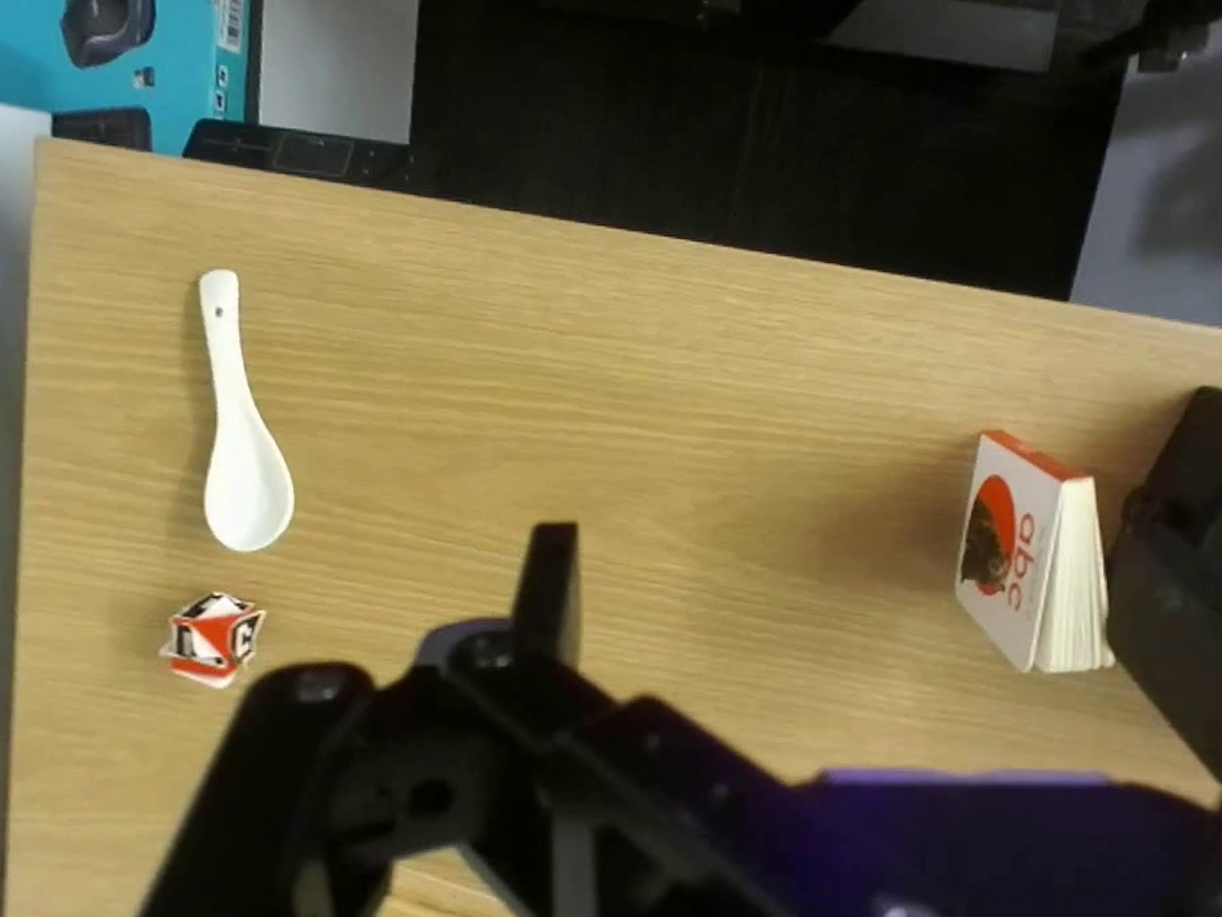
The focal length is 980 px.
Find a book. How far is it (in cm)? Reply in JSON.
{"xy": [1034, 585], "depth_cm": 43.6}
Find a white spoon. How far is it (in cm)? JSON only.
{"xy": [251, 494], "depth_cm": 51.4}
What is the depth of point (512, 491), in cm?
52.3
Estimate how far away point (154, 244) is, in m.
0.496
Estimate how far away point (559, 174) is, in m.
1.303
